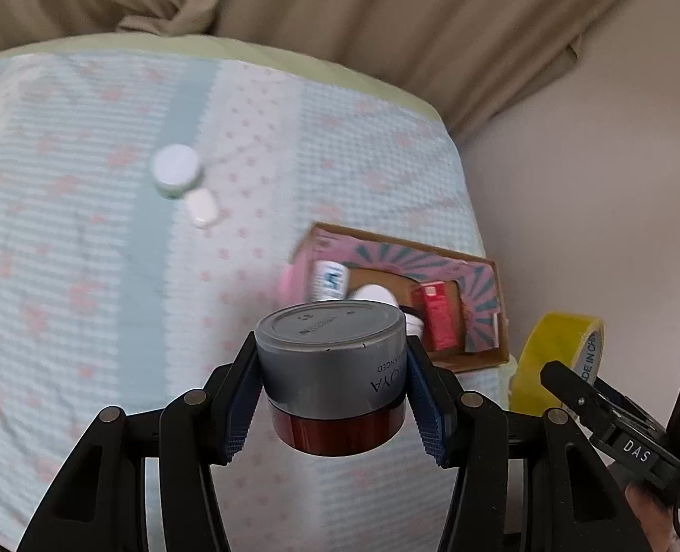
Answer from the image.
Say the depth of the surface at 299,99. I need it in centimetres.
approximately 50.0 centimetres
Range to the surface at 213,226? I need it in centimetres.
approximately 38.4 centimetres
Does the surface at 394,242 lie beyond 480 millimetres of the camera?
no
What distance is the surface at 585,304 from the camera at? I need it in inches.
approximately 20.1 inches
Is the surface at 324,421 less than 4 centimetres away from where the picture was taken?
no
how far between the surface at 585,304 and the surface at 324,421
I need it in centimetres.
approximately 69.2 centimetres
